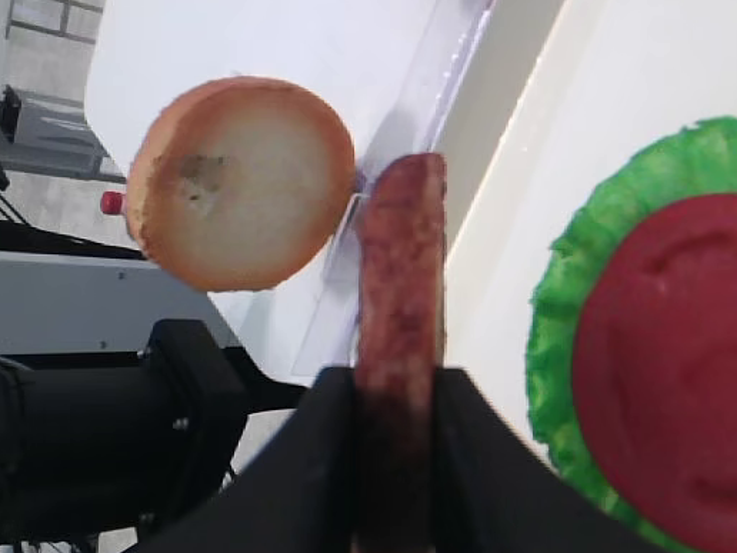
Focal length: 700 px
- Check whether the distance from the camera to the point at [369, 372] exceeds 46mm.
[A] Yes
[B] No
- [A]
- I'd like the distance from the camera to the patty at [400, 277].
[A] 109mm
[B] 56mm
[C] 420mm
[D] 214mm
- [A]
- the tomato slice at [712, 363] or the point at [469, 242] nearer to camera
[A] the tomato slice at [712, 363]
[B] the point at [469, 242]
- [A]
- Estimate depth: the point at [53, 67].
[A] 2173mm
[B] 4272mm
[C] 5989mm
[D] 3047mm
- [A]
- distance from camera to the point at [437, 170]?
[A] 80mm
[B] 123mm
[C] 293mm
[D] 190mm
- [B]
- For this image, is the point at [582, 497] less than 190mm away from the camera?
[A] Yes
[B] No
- [A]
